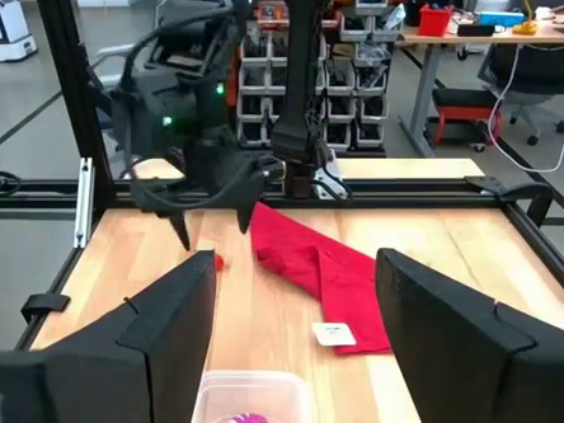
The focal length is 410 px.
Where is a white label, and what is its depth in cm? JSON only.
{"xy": [333, 333], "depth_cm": 50.9}
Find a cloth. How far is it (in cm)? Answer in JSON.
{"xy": [327, 268], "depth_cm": 58.8}
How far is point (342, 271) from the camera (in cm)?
59.6
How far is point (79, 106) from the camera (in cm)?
64.4
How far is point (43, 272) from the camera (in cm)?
178.0
